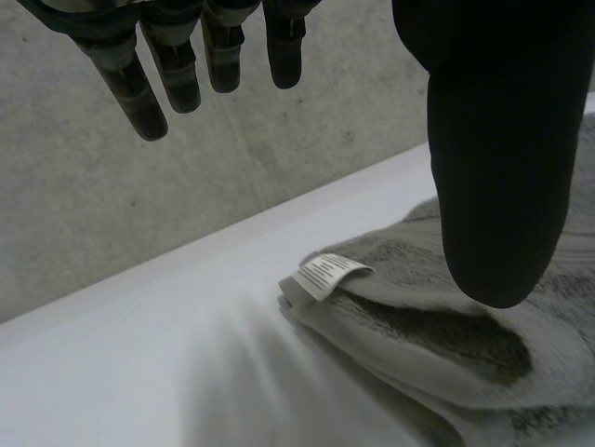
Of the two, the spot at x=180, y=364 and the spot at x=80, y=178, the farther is the spot at x=80, y=178.
